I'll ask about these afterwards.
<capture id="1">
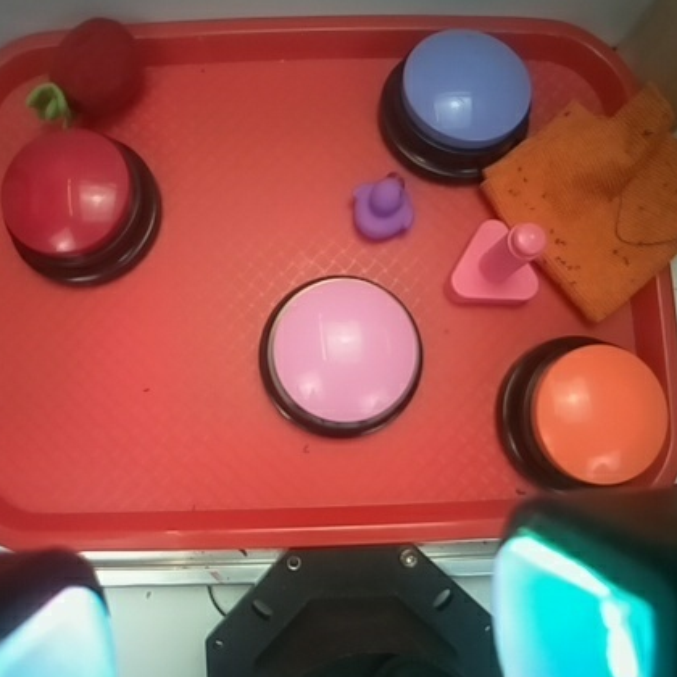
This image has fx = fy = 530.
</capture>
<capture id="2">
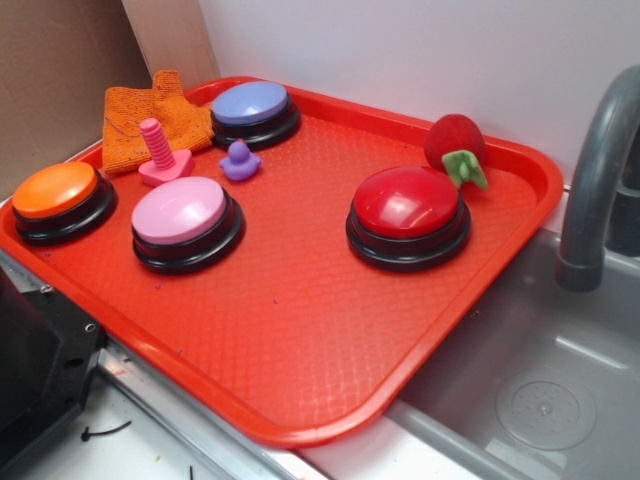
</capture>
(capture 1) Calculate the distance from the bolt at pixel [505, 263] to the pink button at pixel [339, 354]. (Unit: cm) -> 9.4
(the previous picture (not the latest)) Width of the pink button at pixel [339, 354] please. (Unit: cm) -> 8.0
